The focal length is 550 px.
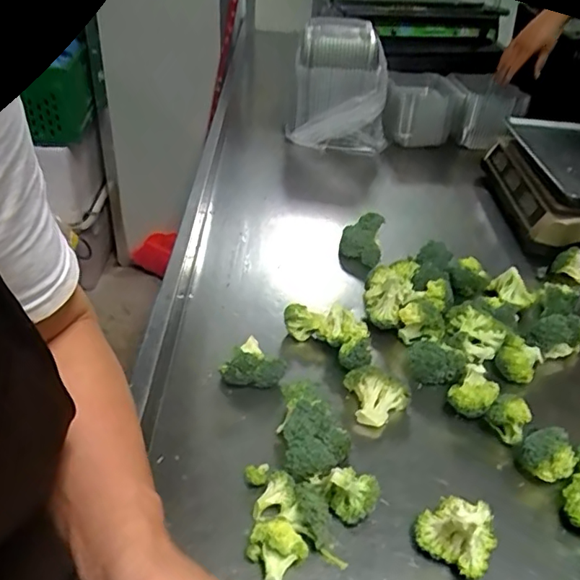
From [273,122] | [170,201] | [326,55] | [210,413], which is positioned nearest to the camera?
[210,413]

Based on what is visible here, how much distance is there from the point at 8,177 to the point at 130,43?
5.434 feet

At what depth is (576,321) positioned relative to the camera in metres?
0.68

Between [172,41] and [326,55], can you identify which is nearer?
[326,55]

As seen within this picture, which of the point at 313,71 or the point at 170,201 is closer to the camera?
the point at 313,71

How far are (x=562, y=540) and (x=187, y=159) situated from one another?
1.43 meters

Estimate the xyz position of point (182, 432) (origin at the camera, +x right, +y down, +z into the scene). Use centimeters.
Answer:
(-11.2, 14.8, 57.3)

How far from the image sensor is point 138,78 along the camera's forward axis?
172.5 cm

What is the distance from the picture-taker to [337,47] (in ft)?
3.38

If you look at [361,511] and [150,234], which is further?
[150,234]

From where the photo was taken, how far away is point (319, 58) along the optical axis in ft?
3.37

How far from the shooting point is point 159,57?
164.2 cm

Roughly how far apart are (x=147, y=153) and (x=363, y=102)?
0.95 metres

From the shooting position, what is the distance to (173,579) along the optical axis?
0.25 meters

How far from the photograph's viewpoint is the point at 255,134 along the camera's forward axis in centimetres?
132.4

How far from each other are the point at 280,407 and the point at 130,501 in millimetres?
314

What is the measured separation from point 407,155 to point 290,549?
0.86m

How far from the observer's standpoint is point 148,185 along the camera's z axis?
1.79 m

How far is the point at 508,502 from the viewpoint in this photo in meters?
0.53

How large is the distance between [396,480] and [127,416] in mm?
290

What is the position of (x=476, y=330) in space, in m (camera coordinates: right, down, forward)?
(0.220, 0.047, 0.652)

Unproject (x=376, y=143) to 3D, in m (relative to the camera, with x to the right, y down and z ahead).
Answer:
(0.171, -0.288, 1.088)

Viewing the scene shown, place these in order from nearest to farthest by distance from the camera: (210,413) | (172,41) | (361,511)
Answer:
(361,511)
(210,413)
(172,41)
